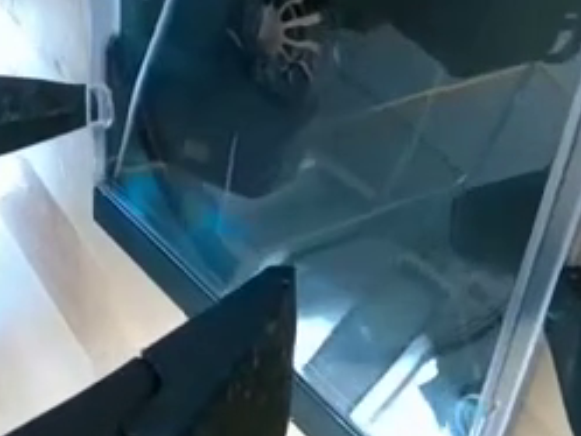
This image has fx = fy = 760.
In this photo, of the spot at (227, 283) and the spot at (351, 348), the more distant one is the spot at (227, 283).
The distance from the camera to the case at (381, 52) is 12.3 centimetres.
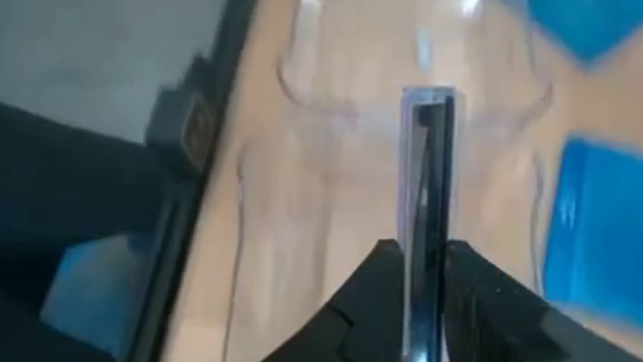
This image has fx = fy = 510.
In this photo, of the spot at (508, 54) and the spot at (549, 265), the more distant one is the spot at (508, 54).
The distance from the camera to the spot at (521, 18) is 44.4 centimetres.
